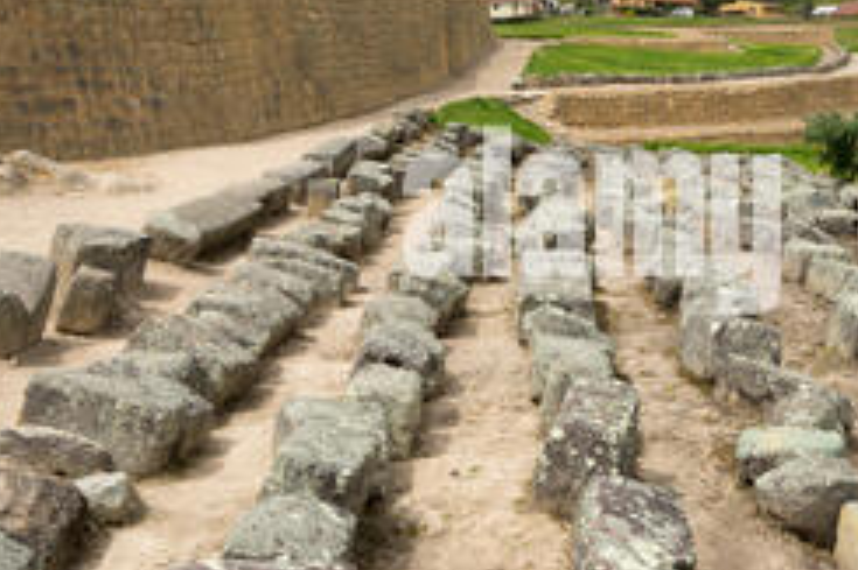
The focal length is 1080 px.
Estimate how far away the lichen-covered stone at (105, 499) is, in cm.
459.0
